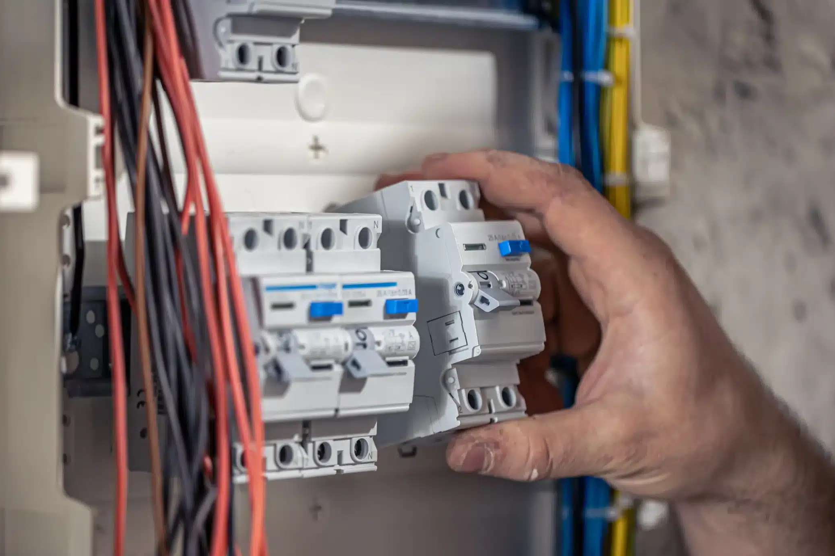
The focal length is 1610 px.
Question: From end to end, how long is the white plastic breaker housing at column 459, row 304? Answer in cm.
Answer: 8.9 centimeters.

